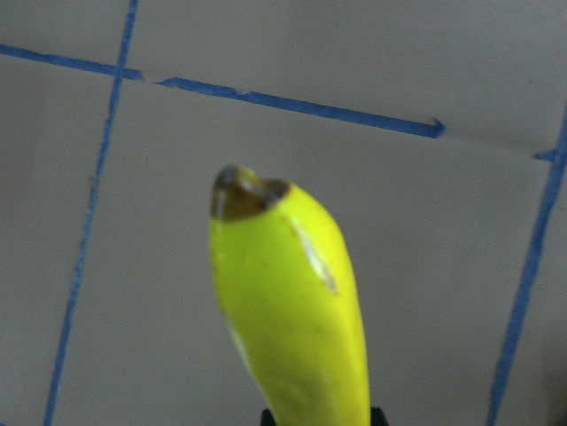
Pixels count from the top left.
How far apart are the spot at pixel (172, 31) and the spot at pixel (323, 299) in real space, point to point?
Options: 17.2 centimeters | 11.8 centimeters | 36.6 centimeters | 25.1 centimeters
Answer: 36.6 centimeters
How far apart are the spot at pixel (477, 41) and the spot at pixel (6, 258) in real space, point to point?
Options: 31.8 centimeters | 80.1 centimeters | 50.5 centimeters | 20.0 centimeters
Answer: 50.5 centimeters
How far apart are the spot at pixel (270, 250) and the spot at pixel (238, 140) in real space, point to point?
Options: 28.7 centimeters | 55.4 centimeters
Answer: 28.7 centimeters
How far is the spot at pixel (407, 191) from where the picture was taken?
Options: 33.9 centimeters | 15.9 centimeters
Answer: 33.9 centimeters
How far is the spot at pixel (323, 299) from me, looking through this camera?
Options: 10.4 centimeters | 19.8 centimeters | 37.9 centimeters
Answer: 10.4 centimeters
